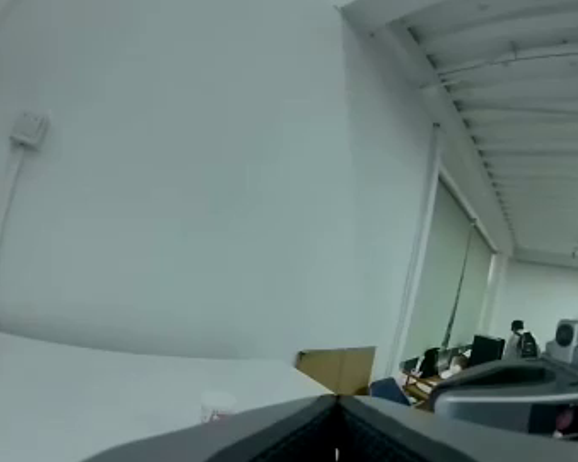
Input: Could you tell me how far apart pixel x=200, y=200 and the container at x=219, y=408 really are (centimetres)?
Output: 60.8cm
Input: Is pixel x=312, y=193 or is pixel x=234, y=440 the farther one from the camera?
Output: pixel x=312, y=193
Input: what is distance of the container at x=219, y=408 to the camera
In centimetres, please.
Output: 34.7cm
Input: Verify: pixel x=454, y=334 has smaller depth from the camera than pixel x=200, y=200. Yes or no?
Output: no
Input: which of pixel x=554, y=227 and pixel x=375, y=103 does the camera see from farther away
Output: pixel x=554, y=227
